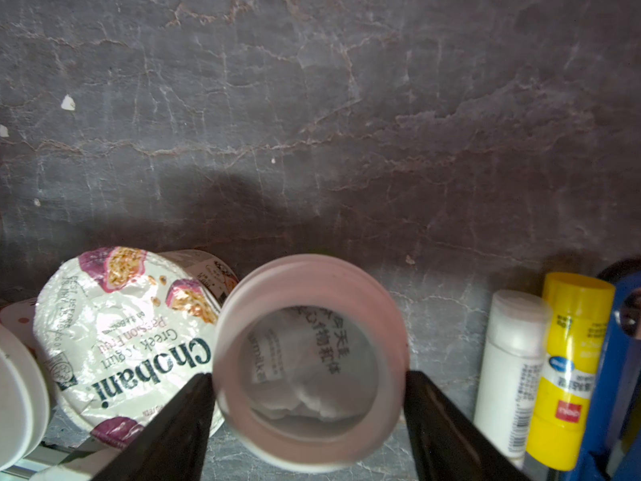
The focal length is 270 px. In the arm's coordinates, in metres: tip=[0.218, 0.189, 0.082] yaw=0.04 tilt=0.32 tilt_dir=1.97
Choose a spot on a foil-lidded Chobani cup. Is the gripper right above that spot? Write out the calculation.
Foil-lidded Chobani cup: pixel (119, 341)
Spot straight below the gripper: (319, 303)
Gap right in the picture ~ -0.086 m
Gap up in the picture ~ 0.001 m
Picture right, in the arm's axes = (cos(yaw), sin(yaw)) = (cos(0.04), sin(0.04)) = (0.999, 0.040)
Picture up, in the arm's axes = (-sin(yaw), cos(yaw)) = (-0.040, 0.999)
Move = gap right * picture right + gap up * picture up = -0.086 * (0.999, 0.040) + 0.001 * (-0.040, 0.999) = (-0.086, -0.002) m
Target = tip + move = (0.218, 0.189) + (-0.086, -0.002) = (0.132, 0.187) m
Length of the move = sqrt((-0.086)**2 + (-0.002)**2) = 0.086 m
Lined up (within 0.02 m)? 0.086 >= 0.02, so no
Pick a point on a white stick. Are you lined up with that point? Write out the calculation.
White stick: pixel (511, 374)
Spot straight below the gripper: (319, 303)
Gap right in the picture ~ 0.101 m
Gap up in the picture ~ -0.022 m
Picture right, in the arm's axes = (cos(yaw), sin(yaw)) = (cos(0.04), sin(0.04)) = (0.999, 0.040)
Picture up, in the arm's axes = (-sin(yaw), cos(yaw)) = (-0.040, 0.999)
Move = gap right * picture right + gap up * picture up = 0.101 * (0.999, 0.040) + (-0.022) * (-0.040, 0.999) = (0.102, -0.018) m
Target = tip + move = (0.218, 0.189) + (0.102, -0.018) = (0.320, 0.171) m
Length of the move = sqrt(0.102**2 + (-0.018)**2) = 0.104 m
Lined up (within 0.02 m)? 0.104 >= 0.02, so no
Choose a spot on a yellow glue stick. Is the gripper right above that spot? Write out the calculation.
Yellow glue stick: pixel (570, 366)
Spot straight below the gripper: (319, 303)
Gap right in the picture ~ 0.126 m
Gap up in the picture ~ -0.015 m
Picture right, in the arm's axes = (cos(yaw), sin(yaw)) = (cos(0.04), sin(0.04)) = (0.999, 0.040)
Picture up, in the arm's axes = (-sin(yaw), cos(yaw)) = (-0.040, 0.999)
Move = gap right * picture right + gap up * picture up = 0.126 * (0.999, 0.040) + (-0.015) * (-0.040, 0.999) = (0.126, -0.010) m
Target = tip + move = (0.218, 0.189) + (0.126, -0.010) = (0.344, 0.179) m
Length of the move = sqrt(0.126**2 + (-0.010)**2) = 0.126 m
Lined up (within 0.02 m)? 0.126 >= 0.02, so no
